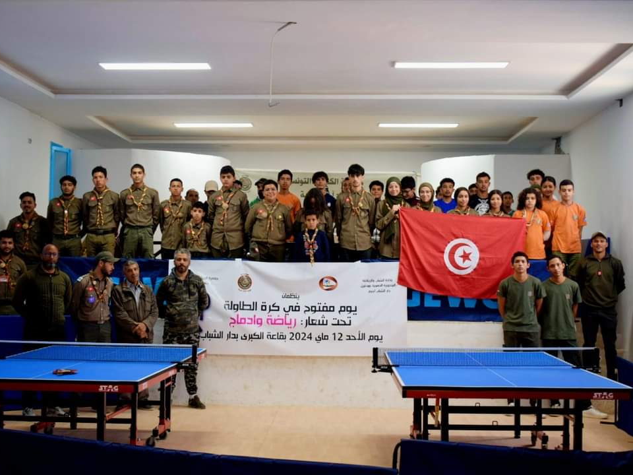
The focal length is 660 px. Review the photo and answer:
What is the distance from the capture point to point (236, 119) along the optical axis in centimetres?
1342

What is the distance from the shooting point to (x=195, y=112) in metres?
12.7

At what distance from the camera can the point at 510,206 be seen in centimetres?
1059

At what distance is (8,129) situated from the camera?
38.0 ft

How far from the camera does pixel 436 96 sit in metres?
11.4

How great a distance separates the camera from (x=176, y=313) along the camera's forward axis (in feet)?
28.6

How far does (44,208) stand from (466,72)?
862cm

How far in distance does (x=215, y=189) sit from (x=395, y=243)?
16.3 feet

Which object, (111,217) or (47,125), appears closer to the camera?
(111,217)

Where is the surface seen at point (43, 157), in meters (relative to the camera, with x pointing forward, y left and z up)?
(12.98, 5.38, 1.58)

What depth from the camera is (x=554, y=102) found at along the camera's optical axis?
1151 cm

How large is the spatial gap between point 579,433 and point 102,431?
4164mm

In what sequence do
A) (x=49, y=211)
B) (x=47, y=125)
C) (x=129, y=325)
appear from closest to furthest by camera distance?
(x=129, y=325) < (x=49, y=211) < (x=47, y=125)

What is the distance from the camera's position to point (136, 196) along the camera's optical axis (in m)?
10.1

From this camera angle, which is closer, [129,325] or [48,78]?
[129,325]

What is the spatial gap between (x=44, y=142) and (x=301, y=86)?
5542mm

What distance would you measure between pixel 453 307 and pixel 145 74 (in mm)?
5929

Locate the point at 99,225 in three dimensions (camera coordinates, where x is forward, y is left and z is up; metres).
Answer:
(10.01, 3.29, 0.19)

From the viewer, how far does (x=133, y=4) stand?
724 cm

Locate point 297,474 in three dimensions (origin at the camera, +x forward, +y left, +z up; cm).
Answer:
(360, 11, -129)

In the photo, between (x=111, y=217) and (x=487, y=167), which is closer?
(x=111, y=217)

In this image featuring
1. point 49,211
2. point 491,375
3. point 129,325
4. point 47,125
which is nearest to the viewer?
point 491,375

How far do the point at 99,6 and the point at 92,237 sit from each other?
3881 mm
